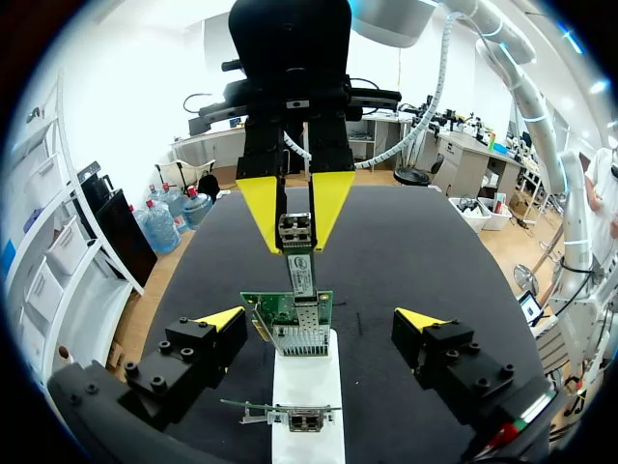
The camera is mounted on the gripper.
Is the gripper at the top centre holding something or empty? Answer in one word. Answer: Holding
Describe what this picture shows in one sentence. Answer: A robot gripper with yellow fingertips holds a small metal module above a green circuit board on a dark table, in a bright lab-like room with shelves and water jugs.
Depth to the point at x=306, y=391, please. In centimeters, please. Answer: Around 18.6 cm
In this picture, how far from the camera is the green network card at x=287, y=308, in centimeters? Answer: Around 14.7 cm
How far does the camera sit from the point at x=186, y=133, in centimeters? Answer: Around 209.3 cm
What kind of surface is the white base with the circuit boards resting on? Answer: A dark tabletop
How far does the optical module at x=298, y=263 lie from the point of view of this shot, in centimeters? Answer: Around 11.7 cm
